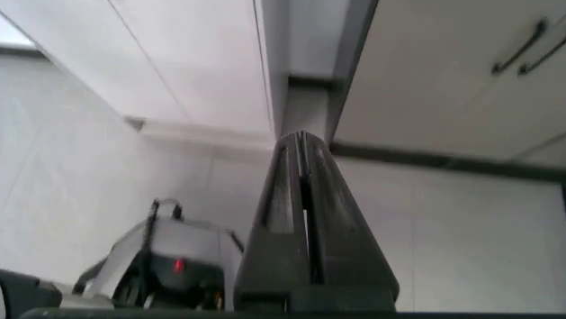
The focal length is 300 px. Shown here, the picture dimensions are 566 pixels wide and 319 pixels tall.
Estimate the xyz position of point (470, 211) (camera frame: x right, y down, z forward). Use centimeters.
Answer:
(71.6, 19.8, 112.7)

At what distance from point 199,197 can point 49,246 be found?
23.39 inches

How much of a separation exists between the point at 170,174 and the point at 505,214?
1.299 m

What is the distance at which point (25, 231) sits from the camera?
1.116 metres

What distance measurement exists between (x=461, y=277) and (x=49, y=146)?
5.581 feet

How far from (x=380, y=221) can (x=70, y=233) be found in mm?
1185

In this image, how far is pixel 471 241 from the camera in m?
1.105

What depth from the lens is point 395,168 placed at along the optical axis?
1173 millimetres

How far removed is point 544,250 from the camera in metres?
1.088

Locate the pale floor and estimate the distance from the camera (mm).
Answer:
[74, 150], 1191 mm

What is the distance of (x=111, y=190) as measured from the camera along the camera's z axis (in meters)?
1.145

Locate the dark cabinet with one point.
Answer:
[443,69]

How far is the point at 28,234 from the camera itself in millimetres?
1112

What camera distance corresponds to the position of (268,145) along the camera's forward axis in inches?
46.04

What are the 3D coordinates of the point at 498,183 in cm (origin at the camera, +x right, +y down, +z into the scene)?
(83.6, 9.3, 114.4)

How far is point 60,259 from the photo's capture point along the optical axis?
1084mm
